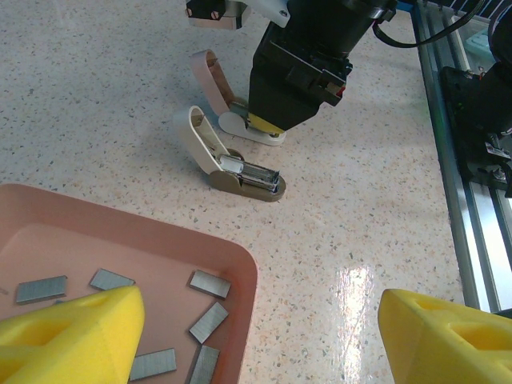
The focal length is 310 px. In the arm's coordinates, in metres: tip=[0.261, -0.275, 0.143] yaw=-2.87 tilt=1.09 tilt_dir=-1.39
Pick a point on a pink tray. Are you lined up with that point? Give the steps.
Pink tray: at (240, 264)
Going straight down, the gripper lands at: (229, 355)
Error right in the image ≈ 0.004 m
Error up in the image ≈ 0.054 m
Image right, in the arm's axes = (cos(yaw), sin(yaw)) = (cos(-2.87), sin(-2.87)) = (-0.963, -0.268)
Image up, in the arm's axes = (-sin(yaw), cos(yaw)) = (0.268, -0.963)
Move = error right × image right + error up × image up = 0.004 × (-0.963, -0.268) + 0.054 × (0.268, -0.963) = (0.011, -0.053) m
Goal = tip + move = (0.261, -0.275) + (0.011, -0.053) = (0.272, -0.328) m
Length of the move = √(0.011² + (-0.053)²) = 0.054 m
Lined up (within 0.02 m)? 0.054 ≥ 0.02, so no
